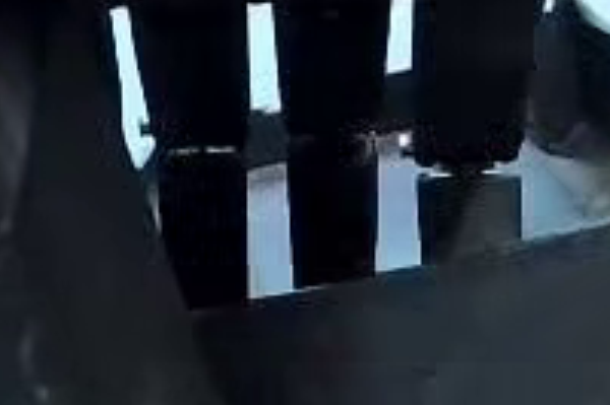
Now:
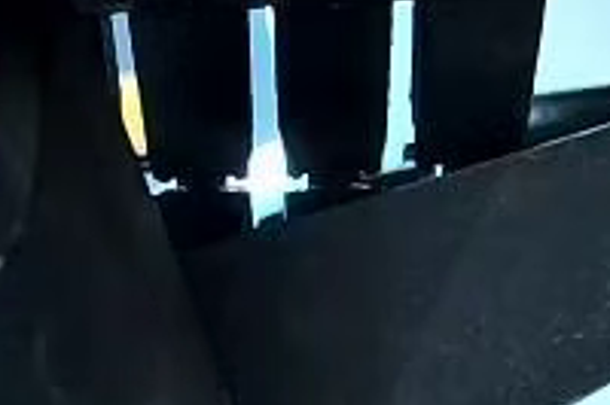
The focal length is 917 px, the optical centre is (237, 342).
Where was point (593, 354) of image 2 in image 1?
on the gripper
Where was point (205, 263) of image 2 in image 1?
on the gripper
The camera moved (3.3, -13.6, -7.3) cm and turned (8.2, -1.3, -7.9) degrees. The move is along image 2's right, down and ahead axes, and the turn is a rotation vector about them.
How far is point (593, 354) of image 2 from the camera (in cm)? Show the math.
Match in image 1: it moves with the camera, so can't triangulate
Depth by eye ~ 8.5 cm
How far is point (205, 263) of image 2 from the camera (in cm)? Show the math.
Match in image 1: it moves with the camera, so can't triangulate
Depth by eye ~ 7.6 cm
